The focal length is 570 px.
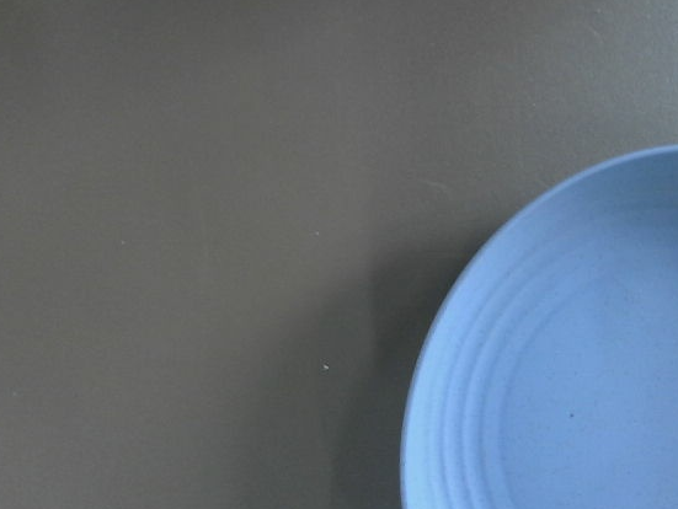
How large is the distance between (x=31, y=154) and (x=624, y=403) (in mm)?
250

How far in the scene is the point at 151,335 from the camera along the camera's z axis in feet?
0.708

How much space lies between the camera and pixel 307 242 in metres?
0.222

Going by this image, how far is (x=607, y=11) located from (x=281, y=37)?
13.6cm

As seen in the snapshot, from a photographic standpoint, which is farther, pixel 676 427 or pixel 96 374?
pixel 676 427

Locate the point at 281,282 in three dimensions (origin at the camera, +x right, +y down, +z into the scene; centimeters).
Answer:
(-2.2, 1.1, 22.1)

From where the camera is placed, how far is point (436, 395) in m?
0.212

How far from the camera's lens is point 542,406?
228 millimetres

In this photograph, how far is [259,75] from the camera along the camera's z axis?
0.220 meters

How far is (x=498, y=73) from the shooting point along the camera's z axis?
0.230 metres

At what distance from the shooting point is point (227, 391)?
0.717 feet

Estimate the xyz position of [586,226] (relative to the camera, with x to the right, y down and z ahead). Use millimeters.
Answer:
(98, -11, 223)

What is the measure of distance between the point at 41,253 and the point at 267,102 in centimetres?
10.0

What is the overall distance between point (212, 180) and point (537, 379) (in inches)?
5.90

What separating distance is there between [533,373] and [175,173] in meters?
0.160

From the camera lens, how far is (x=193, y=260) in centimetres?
21.8

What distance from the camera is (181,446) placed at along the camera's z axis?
21.7 cm

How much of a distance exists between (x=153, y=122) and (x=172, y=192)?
0.027m

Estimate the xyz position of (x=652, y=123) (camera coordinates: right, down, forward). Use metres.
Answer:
(0.132, -0.055, 0.236)

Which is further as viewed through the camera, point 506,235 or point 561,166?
point 561,166
